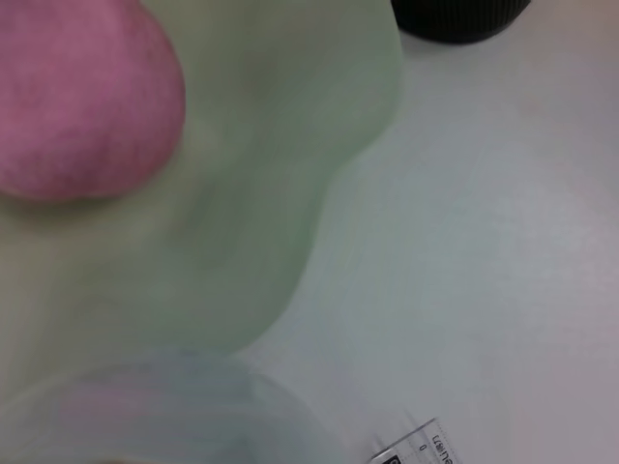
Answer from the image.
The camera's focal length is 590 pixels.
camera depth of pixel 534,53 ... 0.25 m.
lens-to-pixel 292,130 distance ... 0.21 m.
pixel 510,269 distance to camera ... 0.22 m.
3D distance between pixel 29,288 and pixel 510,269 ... 0.16 m.
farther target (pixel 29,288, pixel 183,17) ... Pixel 183,17.
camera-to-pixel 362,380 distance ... 0.20 m.
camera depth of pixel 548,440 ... 0.20 m.
